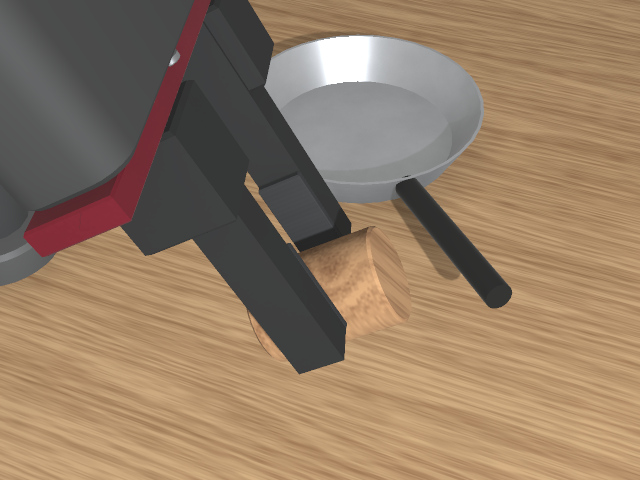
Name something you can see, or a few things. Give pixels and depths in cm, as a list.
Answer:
- pan (386,129): 89.2 cm

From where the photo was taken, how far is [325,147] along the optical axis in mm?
874

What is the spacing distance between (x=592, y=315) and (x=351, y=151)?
0.28 meters

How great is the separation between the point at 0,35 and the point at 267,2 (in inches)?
38.63

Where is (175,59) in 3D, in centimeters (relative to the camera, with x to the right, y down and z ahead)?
(-2.9, -3.7, 17.9)

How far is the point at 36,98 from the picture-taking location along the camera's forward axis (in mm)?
137

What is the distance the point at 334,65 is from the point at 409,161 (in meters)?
0.16

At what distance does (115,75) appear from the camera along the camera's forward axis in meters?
0.15

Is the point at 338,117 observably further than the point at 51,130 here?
Yes

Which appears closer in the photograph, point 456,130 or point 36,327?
point 36,327

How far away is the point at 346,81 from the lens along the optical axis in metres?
0.95

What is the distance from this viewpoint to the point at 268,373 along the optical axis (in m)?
0.69

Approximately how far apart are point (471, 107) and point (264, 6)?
336 millimetres

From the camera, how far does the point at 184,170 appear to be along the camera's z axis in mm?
172

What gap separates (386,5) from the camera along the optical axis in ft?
3.50

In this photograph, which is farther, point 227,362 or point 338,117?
point 338,117

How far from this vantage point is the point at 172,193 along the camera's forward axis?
17.6 cm

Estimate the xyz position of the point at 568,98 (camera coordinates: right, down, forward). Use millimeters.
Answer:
(263, -149, 928)
